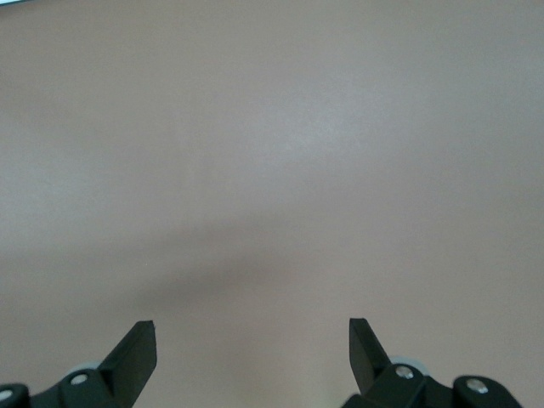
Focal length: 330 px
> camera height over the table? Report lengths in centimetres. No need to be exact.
62 centimetres
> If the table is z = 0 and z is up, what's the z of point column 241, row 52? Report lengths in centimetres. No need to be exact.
0 centimetres
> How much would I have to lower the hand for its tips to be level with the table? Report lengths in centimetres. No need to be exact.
46 centimetres
